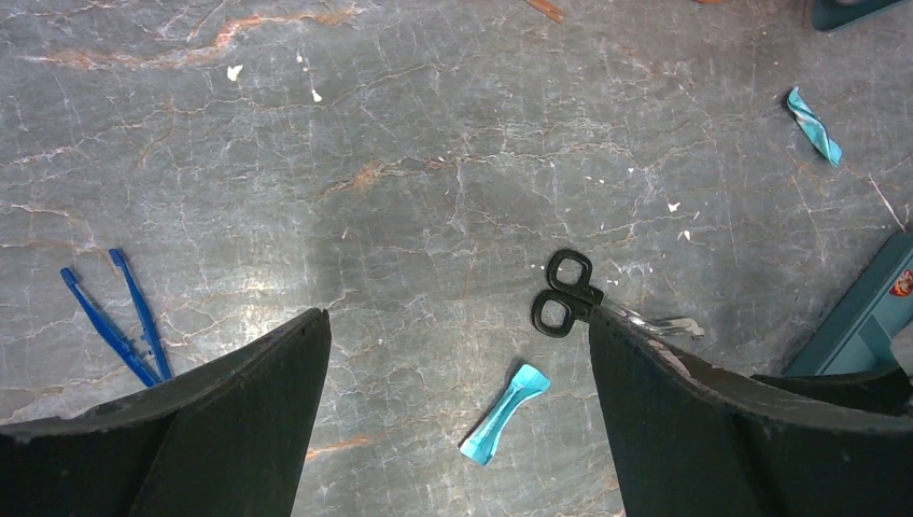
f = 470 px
<question>In the photo, does the teal compartment tray at (847, 349) appear to the left of the hand? Write 1 for yes and 0 for no.</question>
<answer>0</answer>
<question>Along the approach direction, how far is the teal compartment tray at (847, 349) past the fingertips?</question>
<answer>About 0.114 meters, forward only.</answer>
